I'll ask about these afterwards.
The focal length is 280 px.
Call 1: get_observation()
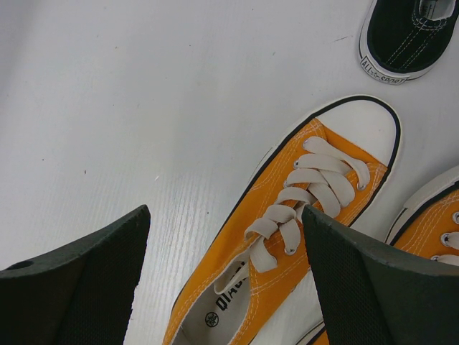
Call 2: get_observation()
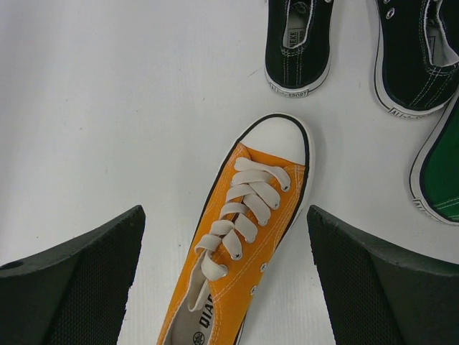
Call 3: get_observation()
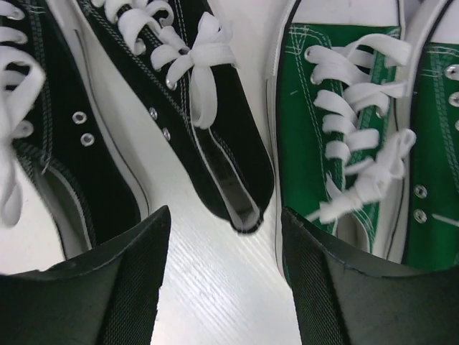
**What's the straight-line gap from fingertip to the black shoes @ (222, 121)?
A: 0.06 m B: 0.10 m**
A

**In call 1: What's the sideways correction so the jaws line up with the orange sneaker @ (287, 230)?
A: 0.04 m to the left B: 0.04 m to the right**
B

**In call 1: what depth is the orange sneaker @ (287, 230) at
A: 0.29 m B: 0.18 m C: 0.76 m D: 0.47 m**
B

